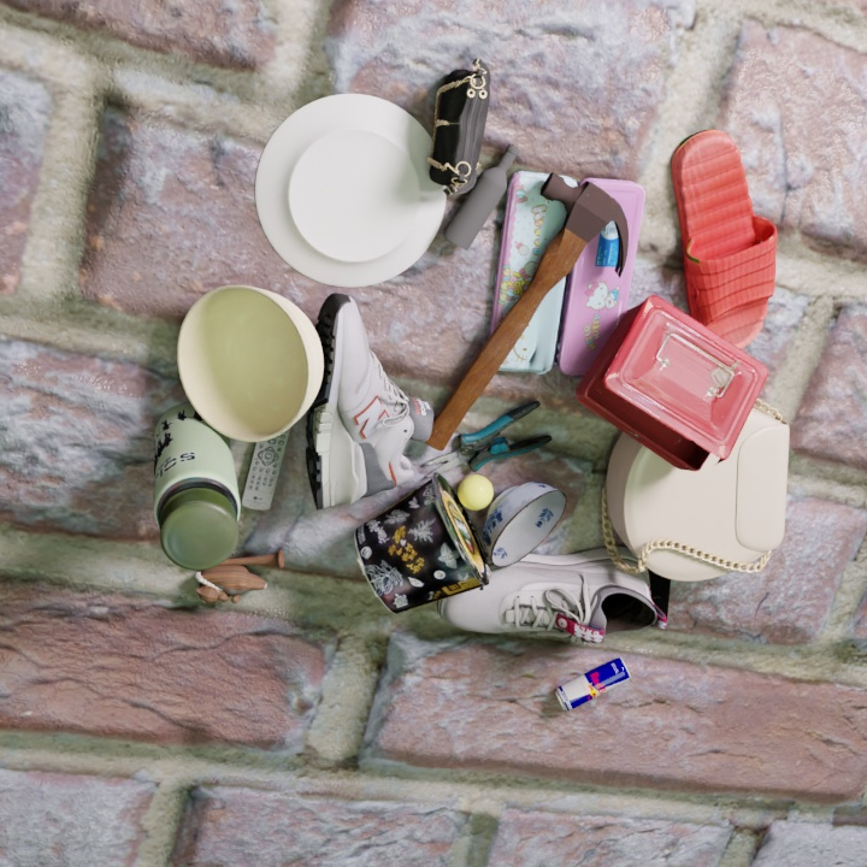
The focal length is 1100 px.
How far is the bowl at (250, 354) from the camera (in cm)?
107.9
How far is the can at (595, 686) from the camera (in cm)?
139.0
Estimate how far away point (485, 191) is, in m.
1.096
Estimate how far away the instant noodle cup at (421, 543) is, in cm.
120.0
